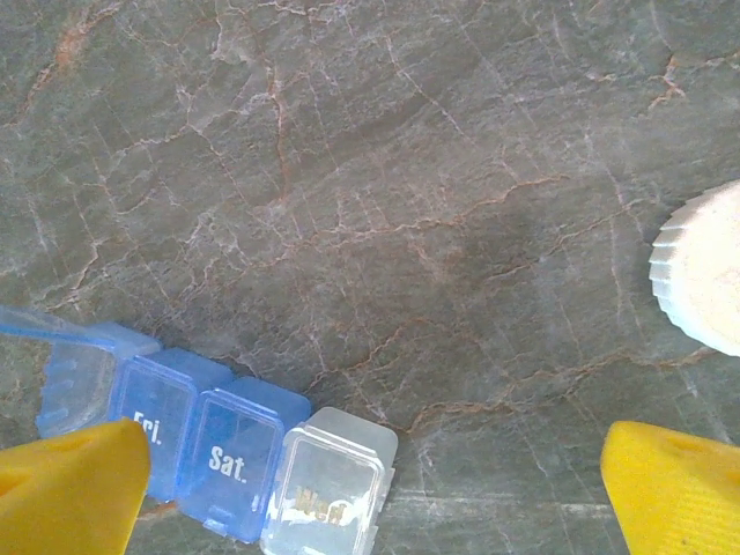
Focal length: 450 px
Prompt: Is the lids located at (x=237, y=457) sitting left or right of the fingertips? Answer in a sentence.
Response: With respect to the fingers, the lids located at (x=237, y=457) is located on the left.

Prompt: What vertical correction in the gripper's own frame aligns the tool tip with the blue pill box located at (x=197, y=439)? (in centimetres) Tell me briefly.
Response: Go 2.7 cm down.

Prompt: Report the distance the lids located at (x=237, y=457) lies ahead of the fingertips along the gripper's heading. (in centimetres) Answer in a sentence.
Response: Ignoring sideways offset, the lids located at (x=237, y=457) is ahead of the fingertips along the approach axis by 2.2 cm.

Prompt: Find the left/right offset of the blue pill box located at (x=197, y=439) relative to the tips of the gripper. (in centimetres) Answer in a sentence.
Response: Measured left/right from the fingertips, the blue pill box located at (x=197, y=439) sits 5.1 cm to the left.

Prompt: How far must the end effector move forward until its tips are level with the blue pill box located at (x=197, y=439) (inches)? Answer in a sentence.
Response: The axial distance from the jaws to the blue pill box located at (x=197, y=439) is 1.0 in.

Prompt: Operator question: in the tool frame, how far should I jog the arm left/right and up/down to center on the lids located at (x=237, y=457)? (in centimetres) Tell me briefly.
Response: You'd move 3.9 cm to the left and 2.8 cm down.

